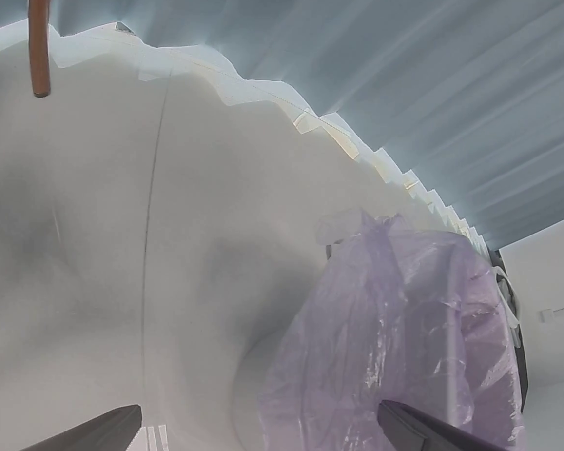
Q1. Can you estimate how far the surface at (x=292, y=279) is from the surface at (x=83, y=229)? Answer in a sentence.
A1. The surface at (x=292, y=279) lies at a distance from the surface at (x=83, y=229) of about 293 millimetres.

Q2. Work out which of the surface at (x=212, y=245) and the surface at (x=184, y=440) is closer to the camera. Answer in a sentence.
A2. Between the surface at (x=212, y=245) and the surface at (x=184, y=440), the one more in the foreground is the surface at (x=184, y=440).

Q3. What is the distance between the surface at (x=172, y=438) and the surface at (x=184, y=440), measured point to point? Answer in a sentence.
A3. Going straight from the surface at (x=172, y=438) to the surface at (x=184, y=440) covers 14 millimetres.

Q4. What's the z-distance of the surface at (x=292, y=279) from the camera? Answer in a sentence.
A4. The surface at (x=292, y=279) sits 384 millimetres from the camera.

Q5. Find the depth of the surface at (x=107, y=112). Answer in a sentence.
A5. The z-distance from the camera to the surface at (x=107, y=112) is 330 millimetres.

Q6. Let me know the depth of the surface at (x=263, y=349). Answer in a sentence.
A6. The surface at (x=263, y=349) sits 296 millimetres from the camera.

